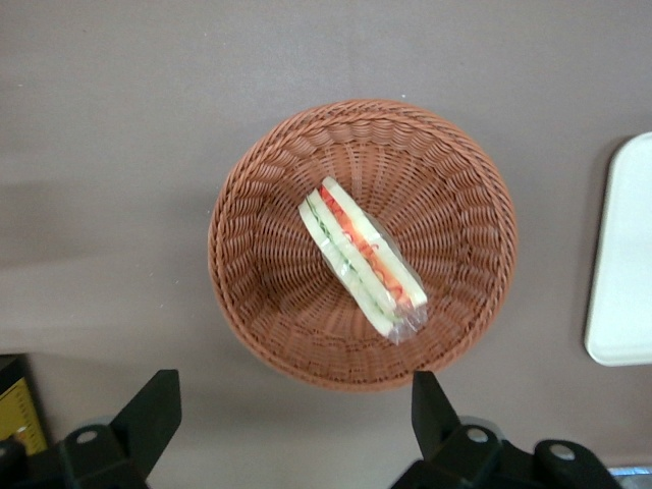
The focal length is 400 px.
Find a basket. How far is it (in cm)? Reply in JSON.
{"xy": [264, 306], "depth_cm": 42.5}
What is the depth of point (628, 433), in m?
0.509
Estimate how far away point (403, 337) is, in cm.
31.7
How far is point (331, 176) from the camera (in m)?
0.388
